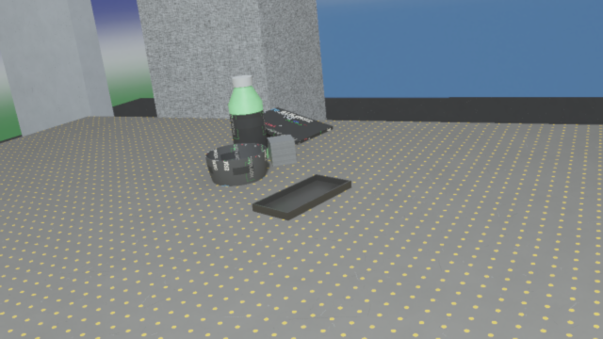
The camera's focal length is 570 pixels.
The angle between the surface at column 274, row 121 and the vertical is 77°.
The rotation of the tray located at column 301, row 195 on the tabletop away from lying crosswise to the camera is 49°.
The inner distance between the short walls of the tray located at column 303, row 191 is 11.7 centimetres.
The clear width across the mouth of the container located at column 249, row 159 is 8.4 centimetres.
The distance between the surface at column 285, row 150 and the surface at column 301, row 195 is 14.5 centimetres.
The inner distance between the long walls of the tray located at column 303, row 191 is 5.5 centimetres.
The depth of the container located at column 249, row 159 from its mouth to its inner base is 3.4 centimetres.
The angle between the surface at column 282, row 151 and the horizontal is 90°.
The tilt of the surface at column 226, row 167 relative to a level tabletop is 86°.
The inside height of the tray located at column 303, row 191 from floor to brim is 0.8 centimetres.
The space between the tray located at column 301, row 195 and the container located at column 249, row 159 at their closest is 7.3 centimetres.
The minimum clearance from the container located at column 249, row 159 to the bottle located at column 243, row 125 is 2.2 centimetres.
